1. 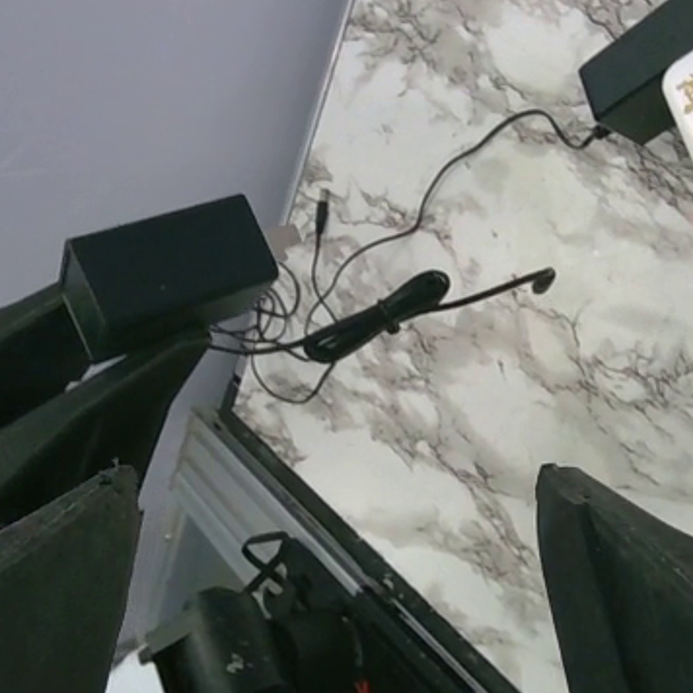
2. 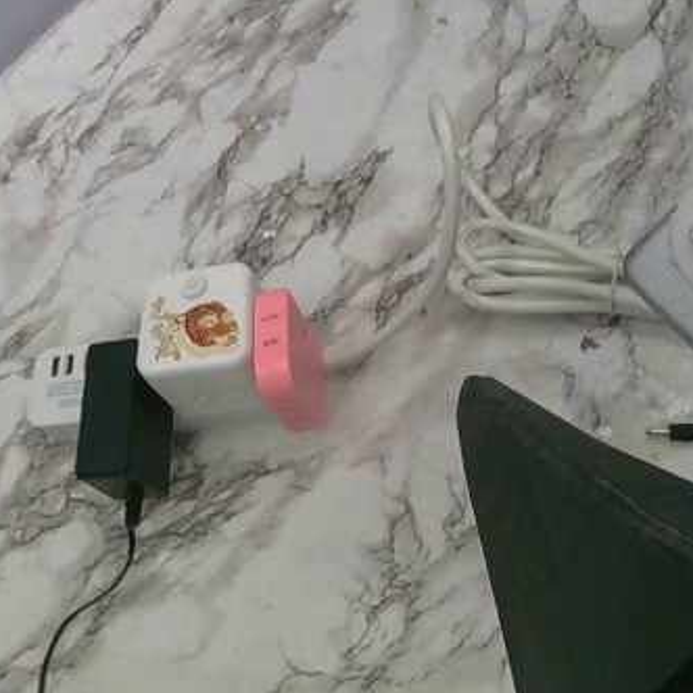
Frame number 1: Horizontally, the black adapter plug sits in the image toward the right.
